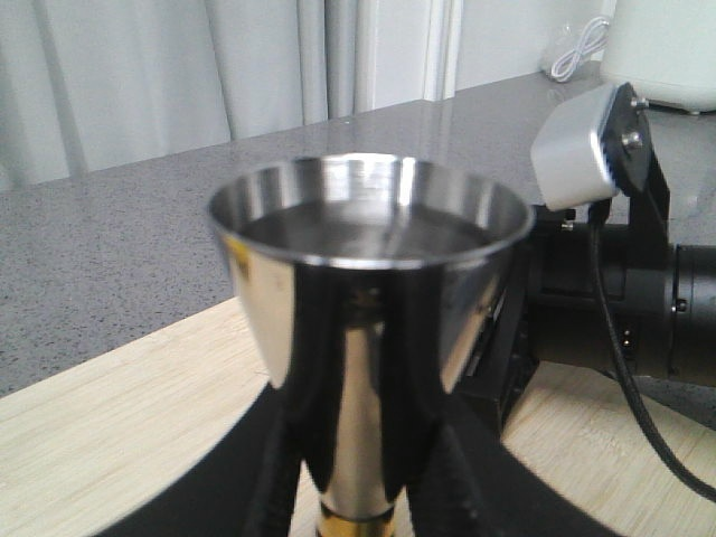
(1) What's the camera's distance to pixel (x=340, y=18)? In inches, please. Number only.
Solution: 29.2
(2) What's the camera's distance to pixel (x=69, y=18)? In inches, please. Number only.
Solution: 21.4
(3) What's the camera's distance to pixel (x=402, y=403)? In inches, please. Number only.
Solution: 3.1
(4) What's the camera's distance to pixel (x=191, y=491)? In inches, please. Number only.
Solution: 2.7
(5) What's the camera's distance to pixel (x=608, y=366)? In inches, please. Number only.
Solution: 9.0
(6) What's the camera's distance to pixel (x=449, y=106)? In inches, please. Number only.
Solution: 33.6
